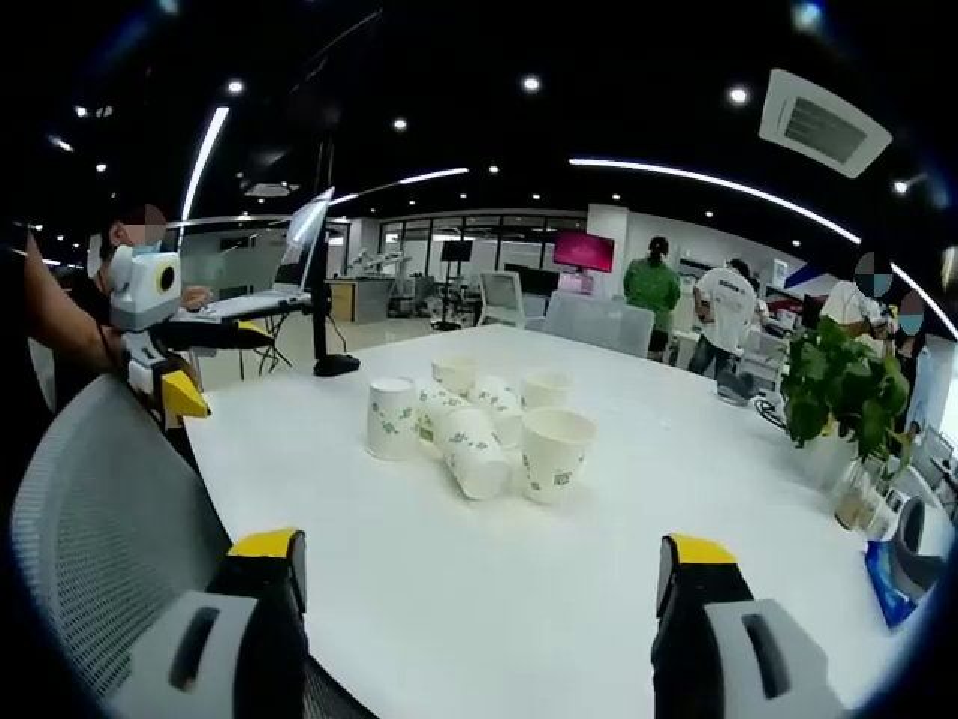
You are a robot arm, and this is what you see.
Q: The upright cup at <557, 453>: how wide? Use centimeters. Return JSON.
A: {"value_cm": 6.3}
Q: I want to know how far the upright cup at <557, 453> is from the tipped cup at <476, 457>. Use centimeters. Return JSON.
A: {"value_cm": 7.6}
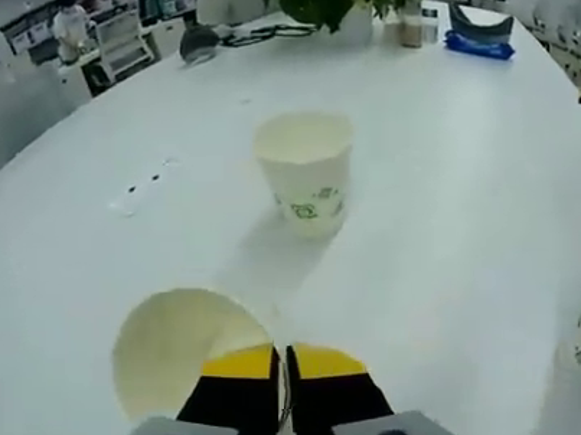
Q: The single cup at <307, 169>: how wide? Use centimeters. Return JSON.
A: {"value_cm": 6.0}
Q: I want to know how far the white table at <71, 274> is from the single cup at <307, 169>. Use centimeters. Return JSON.
A: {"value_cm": 26.2}
